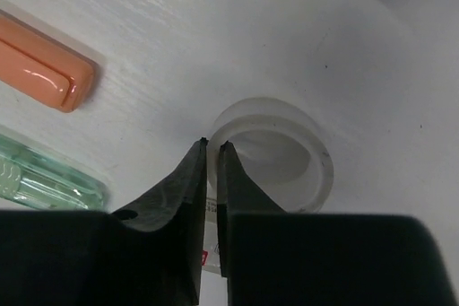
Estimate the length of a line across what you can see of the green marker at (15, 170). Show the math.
Physical span ≈ 2.5 cm
Edges: (5, 199), (25, 146)
Apparent span = √((25 - 5)² + (199 - 146)²) = 57 px
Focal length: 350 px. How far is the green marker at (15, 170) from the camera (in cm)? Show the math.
Depth = focal length × physical span / apparent span = 350 × 2.5 / 57 = 15.4 cm
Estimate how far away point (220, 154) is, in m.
0.133
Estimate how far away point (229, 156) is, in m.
0.123
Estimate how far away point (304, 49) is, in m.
0.144
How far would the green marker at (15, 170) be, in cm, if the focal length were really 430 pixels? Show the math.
Depth = focal length × physical span / apparent span = 430 × 2.5 / 57 = 18.9 cm
